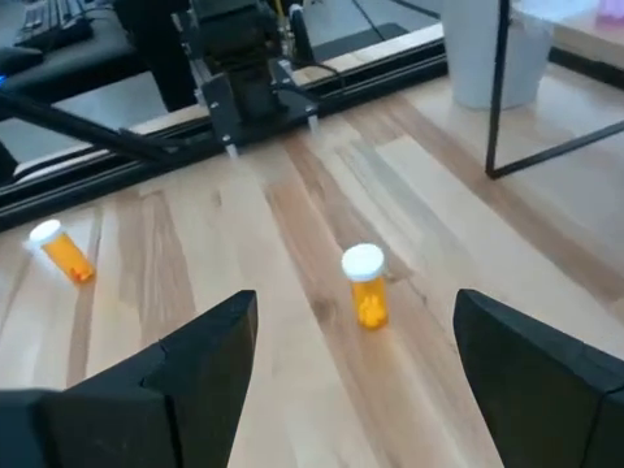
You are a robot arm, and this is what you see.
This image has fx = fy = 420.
(1) Gripper pointing at the orange medicine bottle seen at [363, 259] with under 31 millimeters of offset from its axis?
Solution: no
(2) Report the distance the orange medicine bottle seen at [363, 259] lies ahead of the fingertips along the gripper's heading. Give it in mm. A rough figure will do.
Solution: 147
